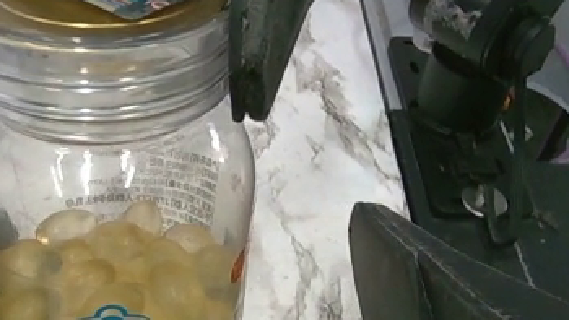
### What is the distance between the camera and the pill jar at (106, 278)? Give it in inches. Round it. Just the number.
4

